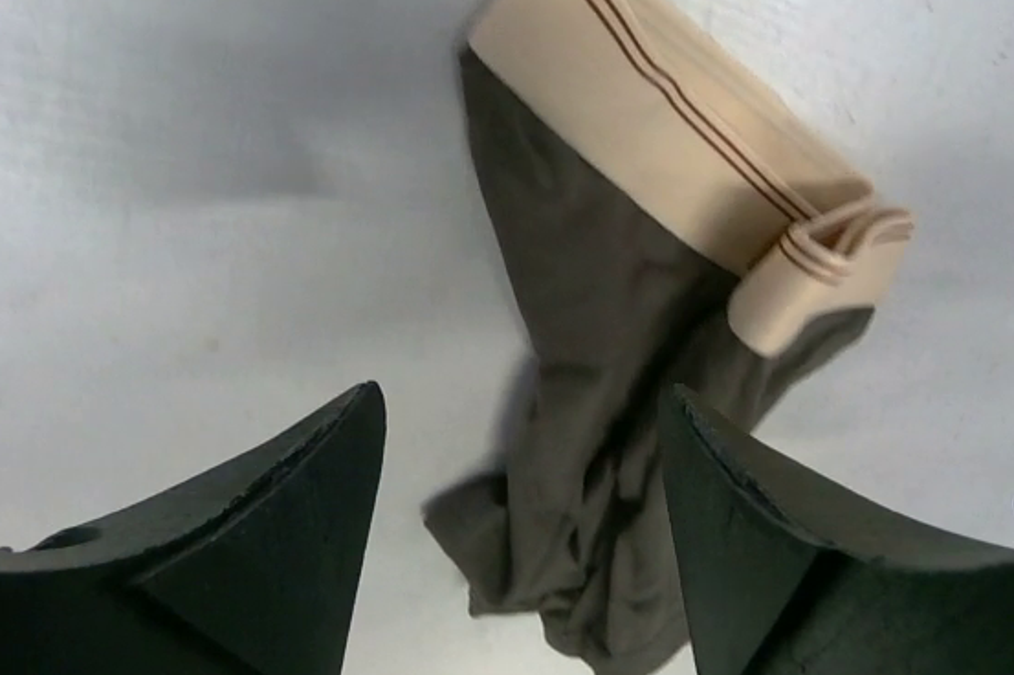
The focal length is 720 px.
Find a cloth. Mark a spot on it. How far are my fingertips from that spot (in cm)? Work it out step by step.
Where the fingertips would meet: at (522, 392), depth ≈ 14.9 cm
Cloth: at (688, 241), depth ≈ 24.0 cm
Ahead = object depth − fingertip depth = 24.0 − 14.9 = 9.1 cm
Right of the fingertips ≈ 5.2 cm
Down from the fingertips ≈ -4.0 cm
Total distance = √(ahead² + right² + down²) = √(9.1² + 5.2² + (-4.0)²) = 11.2 cm
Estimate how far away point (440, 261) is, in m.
0.208
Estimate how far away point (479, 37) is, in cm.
17.6
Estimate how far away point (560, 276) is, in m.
0.217
